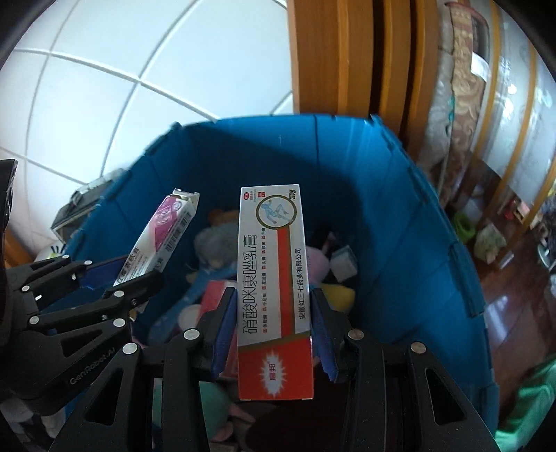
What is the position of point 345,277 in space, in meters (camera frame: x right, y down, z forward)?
(0.119, 0.066, 0.337)

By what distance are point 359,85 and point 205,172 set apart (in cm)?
45.1

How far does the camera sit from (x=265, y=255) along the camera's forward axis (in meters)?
0.121

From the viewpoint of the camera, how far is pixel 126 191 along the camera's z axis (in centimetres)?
23.8

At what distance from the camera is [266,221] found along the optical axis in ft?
0.425

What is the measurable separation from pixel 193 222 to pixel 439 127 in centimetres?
84.7

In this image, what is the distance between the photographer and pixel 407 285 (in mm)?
192

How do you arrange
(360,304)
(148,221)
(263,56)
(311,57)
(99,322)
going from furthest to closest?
(263,56)
(311,57)
(360,304)
(148,221)
(99,322)

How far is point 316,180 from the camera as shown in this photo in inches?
16.95

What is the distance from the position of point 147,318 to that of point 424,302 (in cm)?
35.7

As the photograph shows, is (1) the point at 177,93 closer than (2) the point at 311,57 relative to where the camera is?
No

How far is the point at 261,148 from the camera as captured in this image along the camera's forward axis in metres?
0.391

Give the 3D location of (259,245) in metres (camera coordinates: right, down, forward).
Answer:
(-0.008, 0.005, 0.124)

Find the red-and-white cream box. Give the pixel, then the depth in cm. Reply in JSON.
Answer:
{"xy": [274, 292], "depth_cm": 11.2}

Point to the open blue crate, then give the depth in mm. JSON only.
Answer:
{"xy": [399, 222], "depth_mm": 223}

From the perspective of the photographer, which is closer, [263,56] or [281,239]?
[281,239]

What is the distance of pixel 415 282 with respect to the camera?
6.99 inches

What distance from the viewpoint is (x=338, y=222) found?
49.7cm

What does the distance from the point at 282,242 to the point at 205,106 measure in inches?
22.96
